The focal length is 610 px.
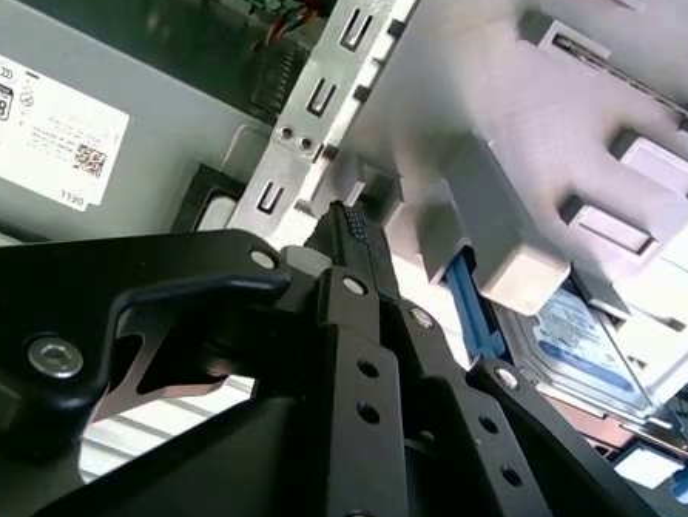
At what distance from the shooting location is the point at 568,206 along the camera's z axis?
0.384 m

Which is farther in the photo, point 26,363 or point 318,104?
point 318,104

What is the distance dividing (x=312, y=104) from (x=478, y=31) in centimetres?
18.7

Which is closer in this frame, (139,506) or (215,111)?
(139,506)

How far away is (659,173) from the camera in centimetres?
36.9

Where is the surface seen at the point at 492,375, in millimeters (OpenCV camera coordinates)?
(28, 22, 117)

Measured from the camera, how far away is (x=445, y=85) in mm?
352

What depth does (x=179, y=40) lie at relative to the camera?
23.4 cm

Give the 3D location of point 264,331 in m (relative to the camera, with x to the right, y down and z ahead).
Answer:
(-0.014, 0.013, 0.110)

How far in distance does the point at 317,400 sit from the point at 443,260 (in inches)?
11.28

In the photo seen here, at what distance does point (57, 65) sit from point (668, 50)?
12.23 inches

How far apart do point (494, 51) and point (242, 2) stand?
0.139m

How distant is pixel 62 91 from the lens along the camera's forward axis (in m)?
0.198

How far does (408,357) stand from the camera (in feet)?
0.368

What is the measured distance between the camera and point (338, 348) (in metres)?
0.095

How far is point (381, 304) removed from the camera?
0.124 meters

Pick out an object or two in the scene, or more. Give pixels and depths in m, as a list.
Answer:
- disk [582,337]: 0.333 m
- power supply [13,87]: 0.196 m
- stand [537,102]: 0.357 m

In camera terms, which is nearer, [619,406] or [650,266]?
[619,406]
